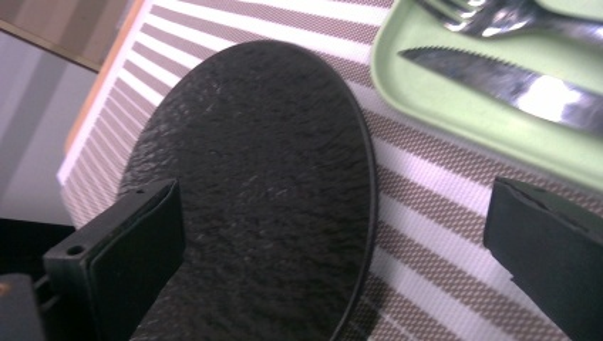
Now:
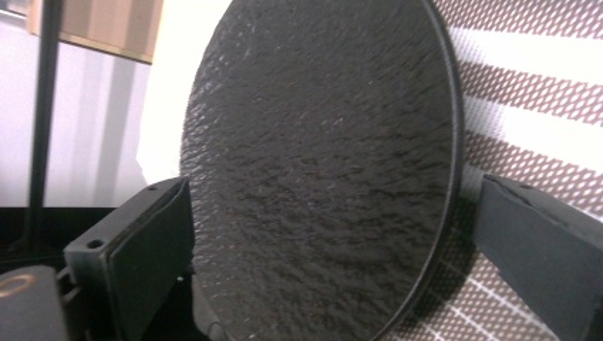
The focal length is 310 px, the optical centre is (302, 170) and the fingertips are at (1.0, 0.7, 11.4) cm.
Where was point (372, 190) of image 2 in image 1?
[303, 256]
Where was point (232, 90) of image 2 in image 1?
[187, 137]
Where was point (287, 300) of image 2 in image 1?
out of view
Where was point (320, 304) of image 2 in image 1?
out of view
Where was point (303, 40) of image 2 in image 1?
[262, 115]
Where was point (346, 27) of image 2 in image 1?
[300, 117]
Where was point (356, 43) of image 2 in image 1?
[306, 132]
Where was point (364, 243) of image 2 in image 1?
[291, 302]
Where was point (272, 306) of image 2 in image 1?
out of view
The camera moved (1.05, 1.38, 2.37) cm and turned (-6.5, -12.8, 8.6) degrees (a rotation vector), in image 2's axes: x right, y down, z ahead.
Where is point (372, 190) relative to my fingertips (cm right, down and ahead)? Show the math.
Same point in image 1: (303, 256)
Lens distortion: small
With the camera's turn undone = (303, 256) rotated by (6.5, 12.8, -8.6) degrees = (383, 215)
Disparity in y = 215 - 190 = 25 px
Pixels from centre = 215 - 170 = 45 px
Depth = (focal length · move down - pixels from centre · move ahead) / disparity = (310 · 1.38 - 45 · 2.37) / 25 = (427.8 - 106.65) / 25 = 321.15 / 25 = 12.8 cm
Right of the camera = (x - centre x) · depth / focal length = (372 - 302) · 12.8 / 310 = 2.9 cm
Down from the camera = (y - centre y) · depth / focal length = (190 - 170) · 12.8 / 310 = 0.8 cm
Offset = (right, down, depth) - fingertips = (2.9, 0.8, 12.8) - (1.0, 0.7, 11.4) = (1.9, 0.1, 1.4) cm
If I closed now, would that point be between the fingertips? maybe
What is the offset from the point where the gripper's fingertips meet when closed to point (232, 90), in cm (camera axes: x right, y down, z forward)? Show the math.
Same point in image 1: (187, 137)
Lens distortion: small
With the camera's turn undone = (187, 137) rotated by (6.5, 12.8, -8.6) degrees = (254, 116)
Disparity in y = 116 - 90 = 26 px
Pixels from centre = 116 - 170 = -54 px
Depth = (focal length · move down - pixels from centre · move ahead) / disparity = (310 · 1.38 - (-54) · 2.37) / 26 = (427.8 - (-127.98)) / 26 = 555.78 / 26 = 21.4 cm
Right of the camera = (x - centre x) · depth / focal length = (232 - 302) · 21.4 / 310 = -4.8 cm
Down from the camera = (y - centre y) · depth / focal length = (90 - 170) · 21.4 / 310 = -5.5 cm
Offset = (right, down, depth) - fingertips = (-4.8, -5.5, 21.4) - (1.0, 0.7, 11.4) = (-5.8, -6.2, 10.0) cm
If I closed now, would that point be between the fingertips? no
